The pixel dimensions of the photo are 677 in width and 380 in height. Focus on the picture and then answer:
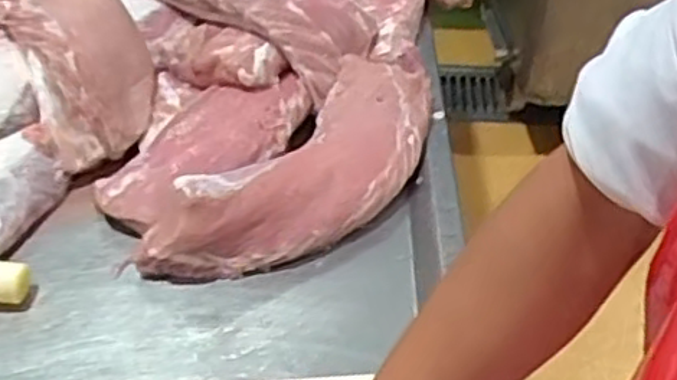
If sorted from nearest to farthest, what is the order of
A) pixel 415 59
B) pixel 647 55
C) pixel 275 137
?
pixel 647 55, pixel 275 137, pixel 415 59

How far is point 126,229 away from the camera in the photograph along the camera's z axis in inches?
33.69

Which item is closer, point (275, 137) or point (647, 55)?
point (647, 55)

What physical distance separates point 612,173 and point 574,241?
0.214 ft

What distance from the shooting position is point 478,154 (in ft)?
7.14

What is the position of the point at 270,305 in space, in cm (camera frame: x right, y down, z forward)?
(-6.1, 10.5, 78.6)

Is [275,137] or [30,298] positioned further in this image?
[275,137]

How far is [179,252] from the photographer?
2.599ft

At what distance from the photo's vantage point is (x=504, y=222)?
0.45 m

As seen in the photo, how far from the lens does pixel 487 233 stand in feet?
1.49

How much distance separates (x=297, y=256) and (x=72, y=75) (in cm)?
30.6

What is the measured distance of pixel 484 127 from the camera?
226.5 centimetres

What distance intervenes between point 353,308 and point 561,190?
0.39 meters

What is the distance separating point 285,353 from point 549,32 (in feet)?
4.28

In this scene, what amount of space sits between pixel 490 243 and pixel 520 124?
185.7 centimetres

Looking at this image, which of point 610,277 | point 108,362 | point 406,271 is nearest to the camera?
point 610,277

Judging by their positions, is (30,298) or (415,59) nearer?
(30,298)

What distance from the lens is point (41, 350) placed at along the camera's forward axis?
29.70 inches

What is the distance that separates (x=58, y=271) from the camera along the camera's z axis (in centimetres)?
82.7

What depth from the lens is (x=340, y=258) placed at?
2.719ft

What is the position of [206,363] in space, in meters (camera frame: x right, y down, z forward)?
(-0.109, 0.146, 0.732)

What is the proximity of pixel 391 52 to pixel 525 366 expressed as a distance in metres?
0.60

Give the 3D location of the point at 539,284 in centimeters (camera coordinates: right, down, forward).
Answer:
(10.8, 5.1, 44.9)
